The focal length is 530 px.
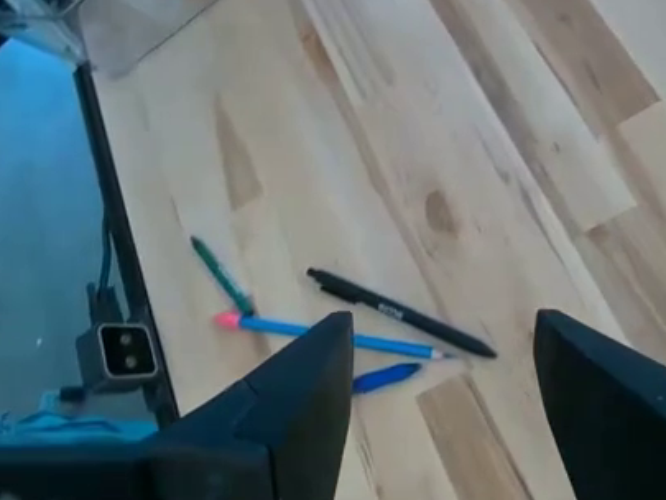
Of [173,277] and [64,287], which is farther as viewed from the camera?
[64,287]

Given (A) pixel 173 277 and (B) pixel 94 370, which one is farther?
(A) pixel 173 277

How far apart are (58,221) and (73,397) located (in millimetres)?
576

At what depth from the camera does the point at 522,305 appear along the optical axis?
12.52 inches

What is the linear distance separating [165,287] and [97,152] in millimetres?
164

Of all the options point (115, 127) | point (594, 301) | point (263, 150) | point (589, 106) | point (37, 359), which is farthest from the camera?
point (37, 359)

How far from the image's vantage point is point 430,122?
1.216ft

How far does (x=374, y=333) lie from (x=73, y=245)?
165.4cm

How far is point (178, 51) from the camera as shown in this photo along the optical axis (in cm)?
50.5

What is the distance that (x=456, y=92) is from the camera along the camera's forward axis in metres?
0.365

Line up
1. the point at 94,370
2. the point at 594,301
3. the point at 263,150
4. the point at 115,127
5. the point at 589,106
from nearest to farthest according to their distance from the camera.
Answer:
the point at 594,301
the point at 589,106
the point at 94,370
the point at 263,150
the point at 115,127

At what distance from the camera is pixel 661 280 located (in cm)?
28.3

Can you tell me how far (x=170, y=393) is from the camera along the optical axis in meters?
0.435

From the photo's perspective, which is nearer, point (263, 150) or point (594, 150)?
point (594, 150)

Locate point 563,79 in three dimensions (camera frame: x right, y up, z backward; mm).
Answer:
(150, 111, -330)

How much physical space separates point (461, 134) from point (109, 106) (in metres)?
0.354

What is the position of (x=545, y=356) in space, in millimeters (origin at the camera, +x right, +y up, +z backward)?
(40, -20, -96)

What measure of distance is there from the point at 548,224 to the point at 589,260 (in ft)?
0.109

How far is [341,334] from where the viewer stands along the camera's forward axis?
9.2 centimetres

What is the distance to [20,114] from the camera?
6.795 ft

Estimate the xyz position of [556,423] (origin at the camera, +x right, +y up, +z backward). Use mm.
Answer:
(40, -31, -91)

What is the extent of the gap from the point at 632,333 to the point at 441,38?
0.786 feet

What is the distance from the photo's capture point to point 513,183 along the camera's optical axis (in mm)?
334
